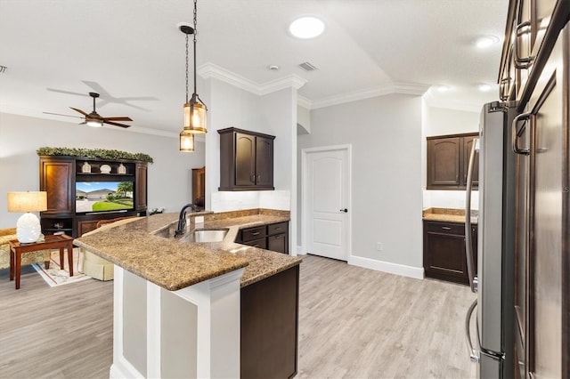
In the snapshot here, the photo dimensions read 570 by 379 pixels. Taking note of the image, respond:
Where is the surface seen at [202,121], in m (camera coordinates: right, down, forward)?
(-0.65, -0.54, 2.16)

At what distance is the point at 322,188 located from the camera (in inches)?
204

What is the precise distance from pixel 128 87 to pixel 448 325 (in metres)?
5.41

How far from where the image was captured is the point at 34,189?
5777 millimetres

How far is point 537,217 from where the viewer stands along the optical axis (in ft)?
2.16

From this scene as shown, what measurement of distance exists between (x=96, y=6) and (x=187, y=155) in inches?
249

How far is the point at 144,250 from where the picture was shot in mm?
1271

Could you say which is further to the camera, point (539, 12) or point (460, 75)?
point (460, 75)

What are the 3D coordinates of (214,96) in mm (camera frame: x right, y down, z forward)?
(-956, -1257, 3695)

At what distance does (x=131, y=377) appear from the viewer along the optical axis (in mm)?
1701

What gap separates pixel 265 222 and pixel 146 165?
16.8 ft

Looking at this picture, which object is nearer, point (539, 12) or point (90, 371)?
point (539, 12)

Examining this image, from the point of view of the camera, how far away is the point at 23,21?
2594 millimetres

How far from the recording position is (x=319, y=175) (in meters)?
5.21

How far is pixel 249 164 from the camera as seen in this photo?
3.85 meters

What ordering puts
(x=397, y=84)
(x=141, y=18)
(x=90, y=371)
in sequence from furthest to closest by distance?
(x=397, y=84) > (x=141, y=18) > (x=90, y=371)

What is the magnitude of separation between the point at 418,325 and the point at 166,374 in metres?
2.41

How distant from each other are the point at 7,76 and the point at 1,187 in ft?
8.90

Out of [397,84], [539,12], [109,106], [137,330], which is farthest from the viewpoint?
[109,106]

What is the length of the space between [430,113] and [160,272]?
4981mm

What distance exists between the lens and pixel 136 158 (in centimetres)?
702

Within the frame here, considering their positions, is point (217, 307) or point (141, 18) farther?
point (141, 18)

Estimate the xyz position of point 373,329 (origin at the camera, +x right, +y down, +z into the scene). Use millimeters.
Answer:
(862, 1364, 2660)
